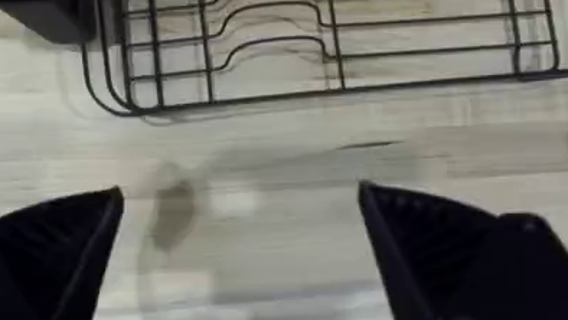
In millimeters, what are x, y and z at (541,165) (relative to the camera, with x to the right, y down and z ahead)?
(223, 4, 485)

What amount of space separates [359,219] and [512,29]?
0.220 meters

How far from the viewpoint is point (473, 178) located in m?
0.473

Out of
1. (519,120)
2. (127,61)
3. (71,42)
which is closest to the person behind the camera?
(71,42)

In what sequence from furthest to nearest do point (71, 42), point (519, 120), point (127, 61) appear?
1. point (519, 120)
2. point (127, 61)
3. point (71, 42)

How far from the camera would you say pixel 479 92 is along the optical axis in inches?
18.85

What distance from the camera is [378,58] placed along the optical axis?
0.463 m

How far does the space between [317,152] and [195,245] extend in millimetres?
128

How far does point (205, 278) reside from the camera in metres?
0.423

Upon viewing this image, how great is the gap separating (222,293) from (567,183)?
0.315m

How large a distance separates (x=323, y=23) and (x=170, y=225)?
0.214 metres

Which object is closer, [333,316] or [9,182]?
[9,182]

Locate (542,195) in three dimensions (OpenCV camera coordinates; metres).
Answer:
(0.223, 0.030, 0.483)

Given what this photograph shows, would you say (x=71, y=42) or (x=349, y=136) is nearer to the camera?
(x=71, y=42)

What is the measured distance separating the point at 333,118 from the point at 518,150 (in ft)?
0.546

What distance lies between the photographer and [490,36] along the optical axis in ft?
1.586

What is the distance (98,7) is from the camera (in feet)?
1.330

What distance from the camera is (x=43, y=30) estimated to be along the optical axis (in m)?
0.355

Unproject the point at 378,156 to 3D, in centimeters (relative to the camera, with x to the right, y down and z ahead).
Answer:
(7.9, -0.3, 45.8)

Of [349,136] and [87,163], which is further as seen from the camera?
[349,136]

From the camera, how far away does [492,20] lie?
1.592 ft

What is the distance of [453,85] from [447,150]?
5.7 cm

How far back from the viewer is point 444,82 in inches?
18.31
